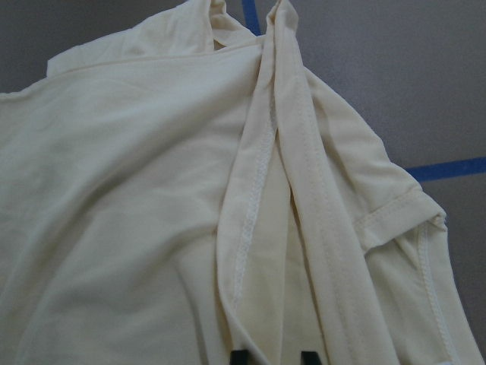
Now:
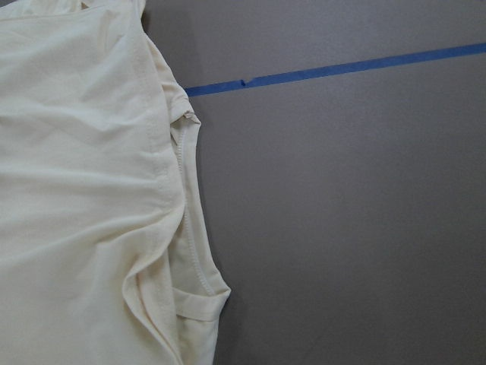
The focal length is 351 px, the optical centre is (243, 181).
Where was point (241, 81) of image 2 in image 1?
out of view
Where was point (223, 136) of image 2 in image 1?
out of view
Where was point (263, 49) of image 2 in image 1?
out of view
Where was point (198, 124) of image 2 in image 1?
[444, 232]
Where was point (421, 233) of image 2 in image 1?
out of view
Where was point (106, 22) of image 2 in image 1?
[266, 68]
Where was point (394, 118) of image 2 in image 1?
out of view
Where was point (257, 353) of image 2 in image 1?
out of view
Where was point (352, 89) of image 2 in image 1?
out of view
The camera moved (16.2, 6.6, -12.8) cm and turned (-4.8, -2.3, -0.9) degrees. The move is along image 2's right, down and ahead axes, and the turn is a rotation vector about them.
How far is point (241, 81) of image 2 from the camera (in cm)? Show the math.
Match in image 1: out of view, so can't triangulate
Estimated depth: about 33.4 cm
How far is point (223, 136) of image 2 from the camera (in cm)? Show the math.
Match in image 1: out of view, so can't triangulate
Estimated depth: about 31.9 cm
